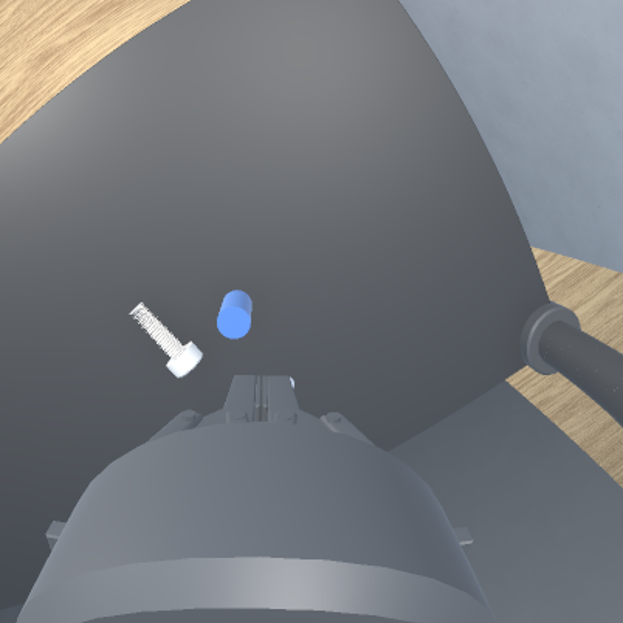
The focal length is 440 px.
Only counting the approach direction, the cylinder seen at 234,315 is forward of the fingertip plane by 23.5 cm.
Horizontally, the spot at pixel 22,290 is offset from the gripper to the left.
Seen from the wrist camera, the bolt seen at 174,347 is offset from the fingertips by 9.3 cm to the left.
